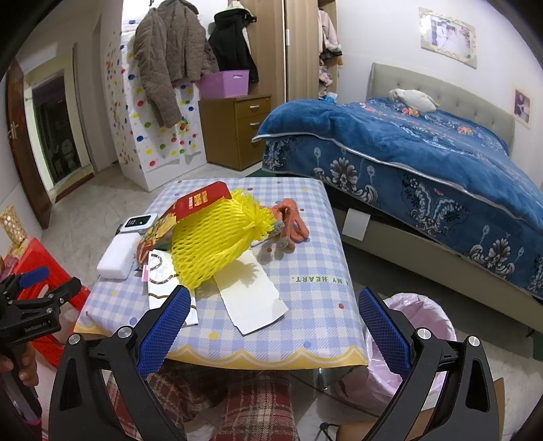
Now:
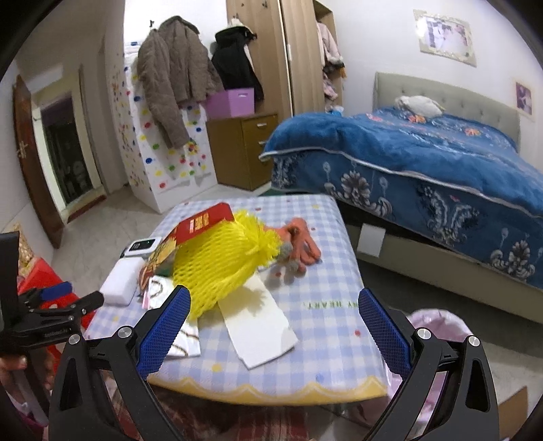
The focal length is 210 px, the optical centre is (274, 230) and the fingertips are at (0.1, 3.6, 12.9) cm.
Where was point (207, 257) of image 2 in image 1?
[205, 232]
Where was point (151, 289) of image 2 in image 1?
[151, 262]
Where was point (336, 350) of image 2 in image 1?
[321, 320]
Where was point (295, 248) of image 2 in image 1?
[286, 226]
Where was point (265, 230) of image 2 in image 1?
[260, 208]
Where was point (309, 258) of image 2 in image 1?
[297, 236]
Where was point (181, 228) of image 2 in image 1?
[179, 204]
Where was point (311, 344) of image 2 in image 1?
[299, 314]
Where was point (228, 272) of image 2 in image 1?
[226, 245]
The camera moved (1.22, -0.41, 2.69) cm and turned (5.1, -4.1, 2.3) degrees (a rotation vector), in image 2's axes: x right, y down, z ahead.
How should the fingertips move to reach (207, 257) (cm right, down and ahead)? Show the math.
Match in image 1: (205, 232)
Lens distortion: too large to triangulate
Estimated depth ≈ 26.2 cm
Right of the camera ≈ -8.8 cm
Down from the camera ≈ 3.5 cm
From the fingertips = (right, down, depth) − fingertips = (-8.8, 3.5, 26.2) − (0.1, 3.6, 12.9) = (-8.9, -0.1, 13.3) cm
Would the fingertips close on that exact spot? no
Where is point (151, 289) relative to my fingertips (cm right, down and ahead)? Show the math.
Match in image 1: (151, 262)
Lens distortion: too large to triangulate
Estimated depth ≈ 25.5 cm
Right of the camera ≈ -17.6 cm
Down from the camera ≈ 8.5 cm
From the fingertips = (right, down, depth) − fingertips = (-17.6, 8.5, 25.5) − (0.1, 3.6, 12.9) = (-17.7, 4.9, 12.6) cm
Would the fingertips close on that exact spot? no
